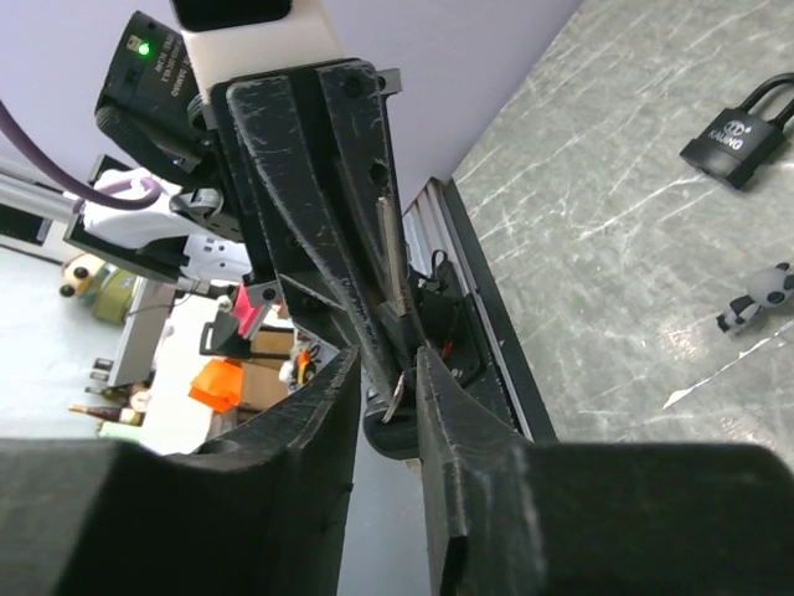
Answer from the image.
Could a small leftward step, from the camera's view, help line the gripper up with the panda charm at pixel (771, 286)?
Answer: no
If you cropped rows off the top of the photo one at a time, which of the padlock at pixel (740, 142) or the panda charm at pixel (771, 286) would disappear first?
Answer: the padlock
